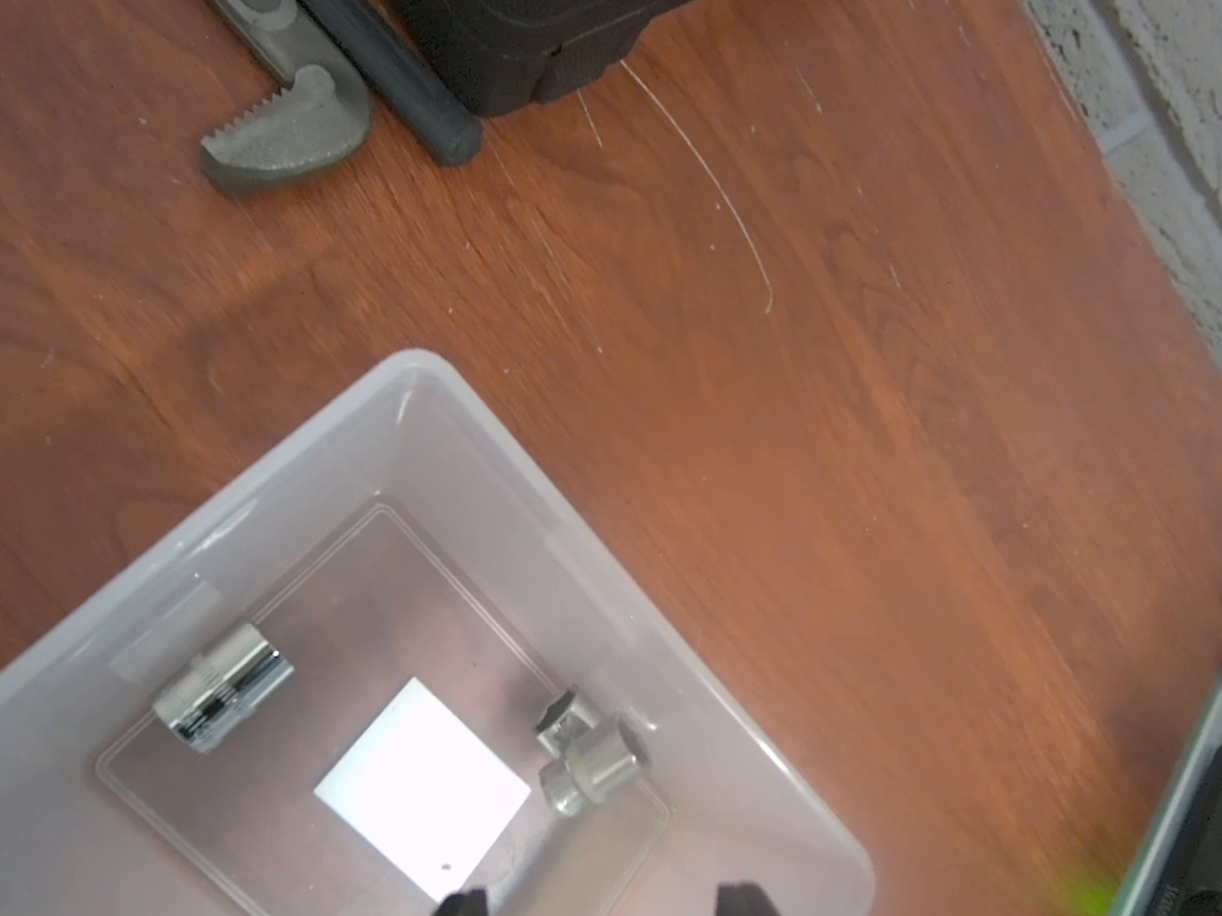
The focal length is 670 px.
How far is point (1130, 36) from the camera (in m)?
0.370
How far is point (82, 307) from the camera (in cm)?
16.6
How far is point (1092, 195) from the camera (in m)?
0.367
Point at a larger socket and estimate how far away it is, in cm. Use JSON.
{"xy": [224, 687], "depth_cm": 15.2}
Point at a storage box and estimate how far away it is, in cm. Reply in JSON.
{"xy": [392, 383], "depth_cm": 12.3}
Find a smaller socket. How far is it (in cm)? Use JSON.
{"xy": [591, 756], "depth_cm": 18.5}
